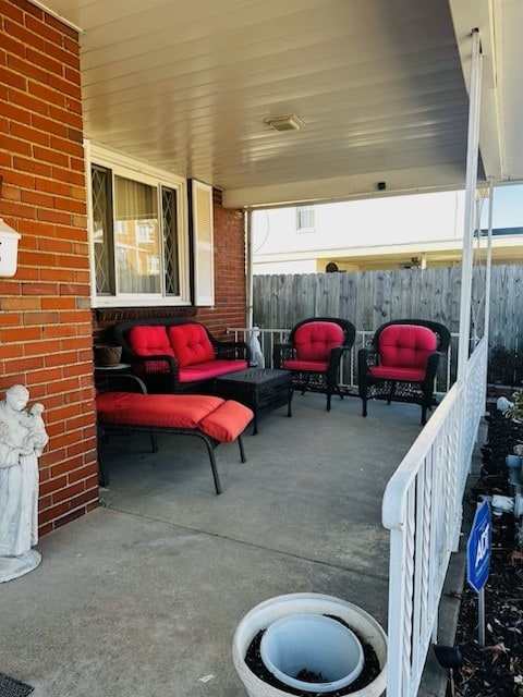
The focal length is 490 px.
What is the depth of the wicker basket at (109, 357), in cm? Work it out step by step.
Endpoints: (94, 356), (121, 356)
True size ≈ 23.3 cm
Apparent size = 121 − 94 = 27 px
Depth = focal length × true size / apparent size = 490 × 23.3 / 27 = 422.9 cm
